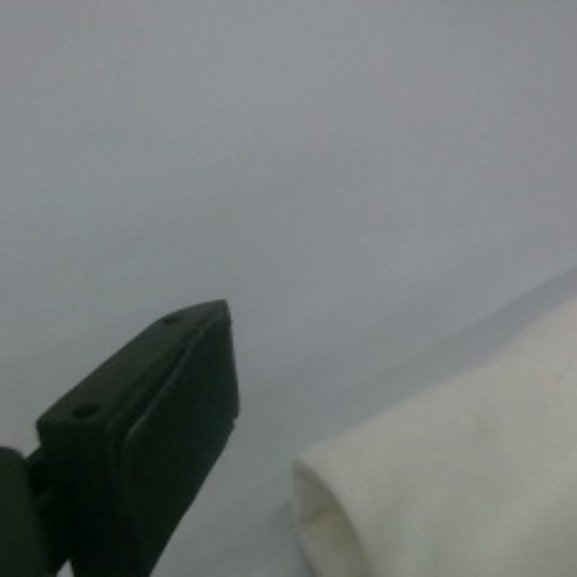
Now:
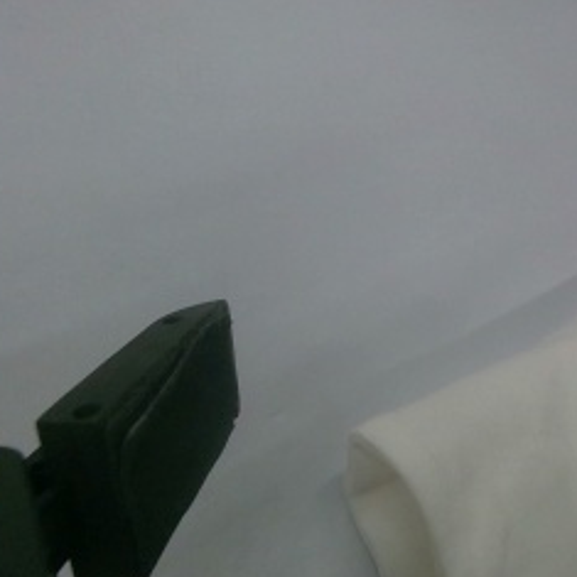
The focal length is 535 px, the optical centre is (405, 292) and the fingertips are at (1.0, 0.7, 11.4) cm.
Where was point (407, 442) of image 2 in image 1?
[346, 468]
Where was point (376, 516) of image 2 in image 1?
[322, 545]
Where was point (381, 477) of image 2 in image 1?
[324, 505]
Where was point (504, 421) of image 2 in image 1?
[446, 441]
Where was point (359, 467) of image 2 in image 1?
[304, 495]
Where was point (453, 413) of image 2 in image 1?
[395, 437]
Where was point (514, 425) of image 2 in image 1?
[456, 445]
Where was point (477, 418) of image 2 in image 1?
[419, 440]
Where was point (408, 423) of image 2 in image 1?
[348, 448]
